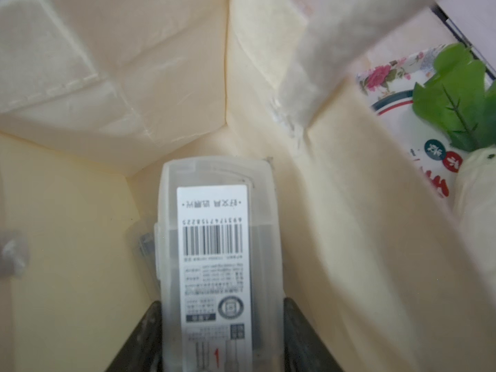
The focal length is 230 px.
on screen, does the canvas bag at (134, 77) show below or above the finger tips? Above.
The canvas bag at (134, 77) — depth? 10.0 cm.
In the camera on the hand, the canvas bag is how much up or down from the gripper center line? 8.1 cm up.
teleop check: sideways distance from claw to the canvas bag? 4.0 cm to the left.
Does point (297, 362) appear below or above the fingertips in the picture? Below.
